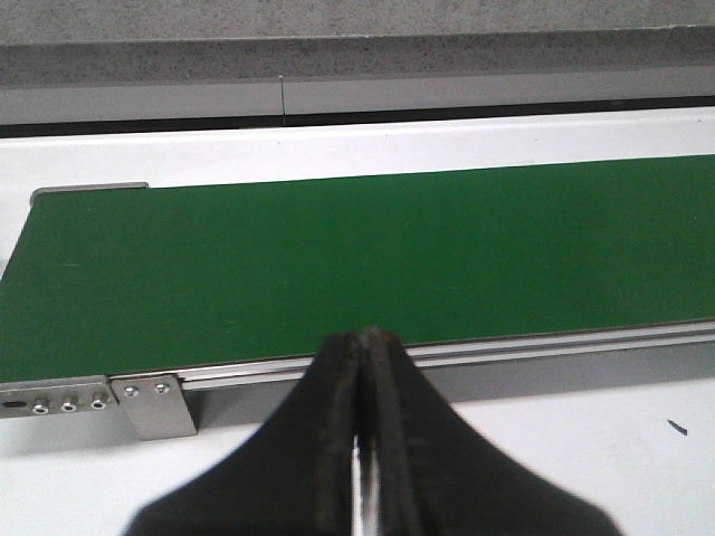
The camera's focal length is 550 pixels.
closer to camera (the spot at pixel <127, 188> vs the spot at pixel <78, 310>): the spot at pixel <78, 310>
range to the spot at pixel <671, 260>: 35.3 cm
range to the spot at pixel <365, 355>: 11.0 cm
far object the spot at pixel <377, 194> vs the spot at pixel <561, 135>: the spot at pixel <561, 135>
the spot at pixel <638, 27> camera depth: 52.1 cm
